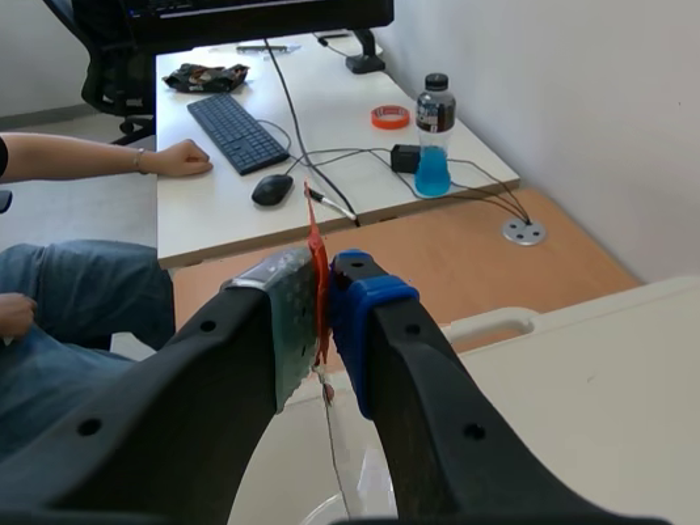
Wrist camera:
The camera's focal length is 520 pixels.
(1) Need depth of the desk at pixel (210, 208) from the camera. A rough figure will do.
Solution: Approximately 39 inches.
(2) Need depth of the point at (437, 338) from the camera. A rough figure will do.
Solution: Approximately 4 inches.
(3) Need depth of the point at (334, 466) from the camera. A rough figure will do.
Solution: Approximately 14 inches.
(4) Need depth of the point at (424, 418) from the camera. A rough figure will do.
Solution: Approximately 3 inches.
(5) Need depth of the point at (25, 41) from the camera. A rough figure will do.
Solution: Approximately 103 inches.
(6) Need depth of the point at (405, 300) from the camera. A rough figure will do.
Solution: Approximately 4 inches.
